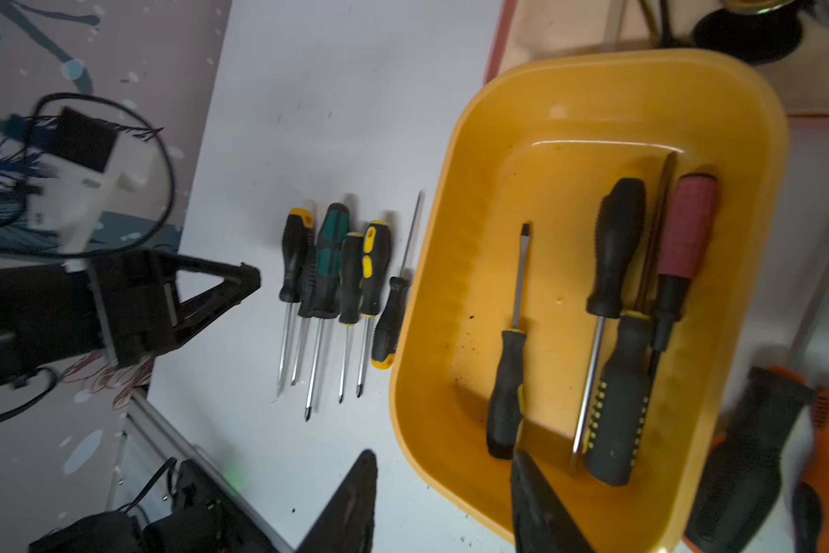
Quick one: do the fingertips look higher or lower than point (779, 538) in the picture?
Higher

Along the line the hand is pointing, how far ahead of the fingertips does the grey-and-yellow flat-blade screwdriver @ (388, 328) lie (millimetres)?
Approx. 165 mm

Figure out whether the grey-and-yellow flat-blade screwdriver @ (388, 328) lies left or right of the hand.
Left

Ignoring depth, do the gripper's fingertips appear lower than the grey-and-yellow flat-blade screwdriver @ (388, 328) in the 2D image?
Yes

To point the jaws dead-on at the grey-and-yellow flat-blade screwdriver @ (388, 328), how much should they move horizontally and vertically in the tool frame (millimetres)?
Left: 44 mm, then down: 66 mm

